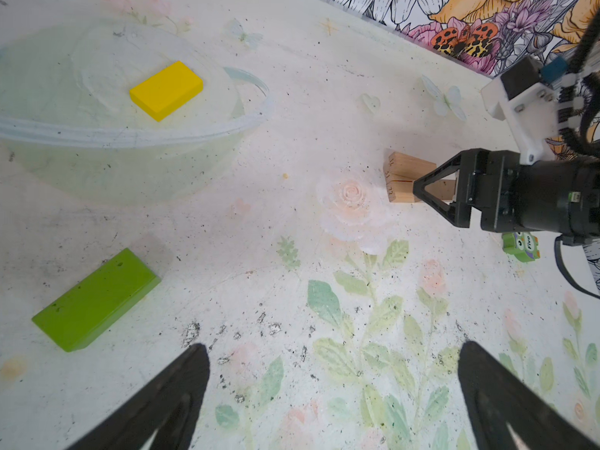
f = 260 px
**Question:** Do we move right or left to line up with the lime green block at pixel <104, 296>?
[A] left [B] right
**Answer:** A

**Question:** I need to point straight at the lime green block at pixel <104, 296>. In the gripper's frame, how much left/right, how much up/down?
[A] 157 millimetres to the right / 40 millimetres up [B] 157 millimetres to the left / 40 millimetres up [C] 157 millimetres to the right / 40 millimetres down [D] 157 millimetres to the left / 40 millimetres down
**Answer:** D

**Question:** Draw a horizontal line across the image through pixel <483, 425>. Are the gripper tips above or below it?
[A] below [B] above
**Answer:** B

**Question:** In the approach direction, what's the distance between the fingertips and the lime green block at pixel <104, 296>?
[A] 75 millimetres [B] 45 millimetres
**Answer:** A

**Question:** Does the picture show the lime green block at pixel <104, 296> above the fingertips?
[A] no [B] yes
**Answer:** B

